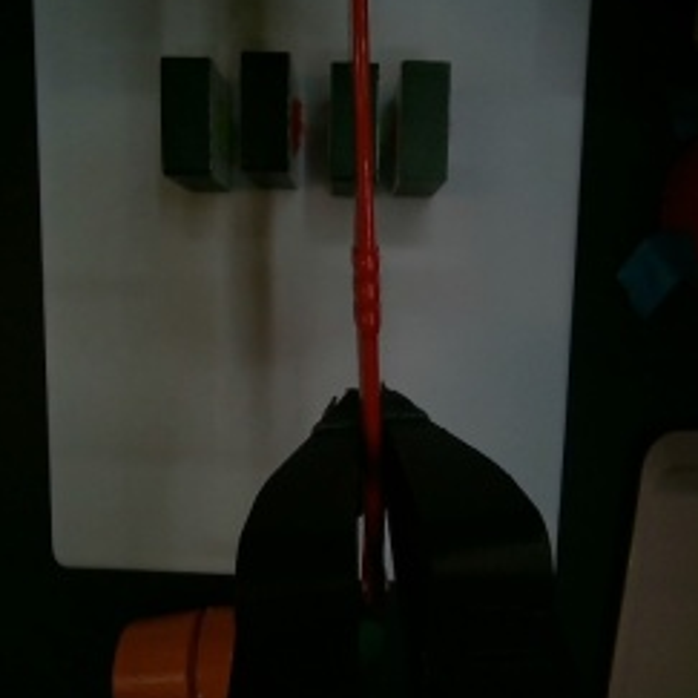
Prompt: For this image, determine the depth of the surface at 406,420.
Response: 107 millimetres.

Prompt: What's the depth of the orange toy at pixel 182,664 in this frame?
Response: 228 millimetres.

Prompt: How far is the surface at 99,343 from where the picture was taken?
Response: 239 millimetres.

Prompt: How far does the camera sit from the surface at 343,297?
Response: 238 millimetres.

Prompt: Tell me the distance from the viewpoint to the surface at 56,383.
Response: 241 millimetres.

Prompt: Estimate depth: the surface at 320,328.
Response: 239 millimetres.

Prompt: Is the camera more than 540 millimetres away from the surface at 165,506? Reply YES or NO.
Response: NO.

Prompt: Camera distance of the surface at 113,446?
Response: 244 millimetres.

